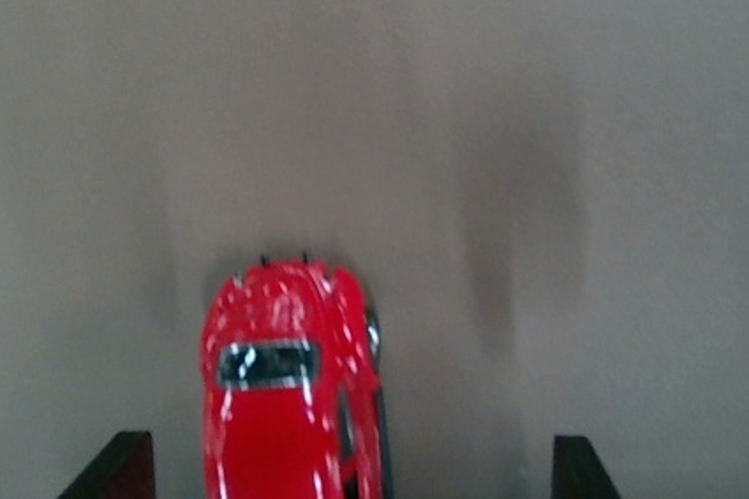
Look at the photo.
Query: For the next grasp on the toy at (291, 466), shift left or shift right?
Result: left
